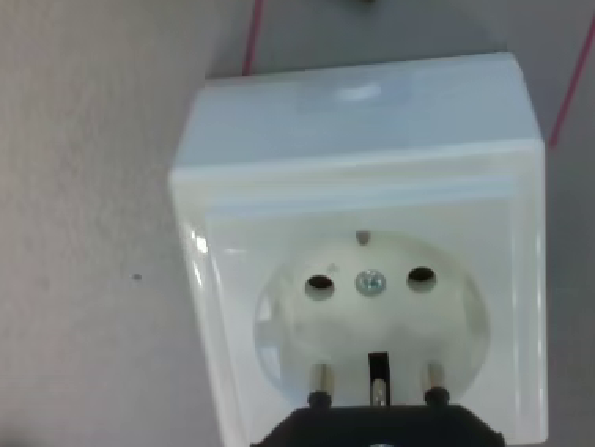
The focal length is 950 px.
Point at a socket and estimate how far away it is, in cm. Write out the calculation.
Location: (361, 205)
Opposite edges: (189, 270), (544, 246)
Apparent span = sqrt((544 - 189)^2 + (270 - 246)^2) = 356 px
Actual span ≈ 5.8 cm
Distance from the camera = focal length * actual span / apparent span = 950 * 5.8 / 356 = 15.5 cm
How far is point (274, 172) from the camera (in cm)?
15.1
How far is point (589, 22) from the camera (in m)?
0.189
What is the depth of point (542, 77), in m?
0.194
